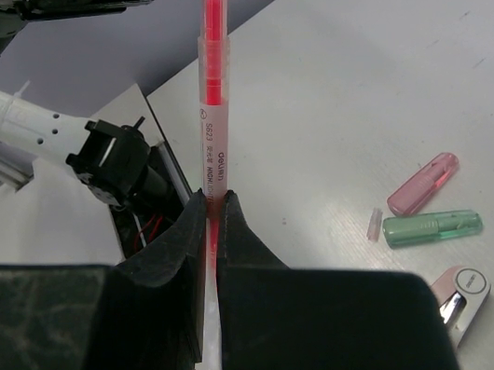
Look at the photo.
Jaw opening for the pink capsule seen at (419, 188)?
About 2.6 cm

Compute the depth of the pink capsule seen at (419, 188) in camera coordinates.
About 36.8 cm

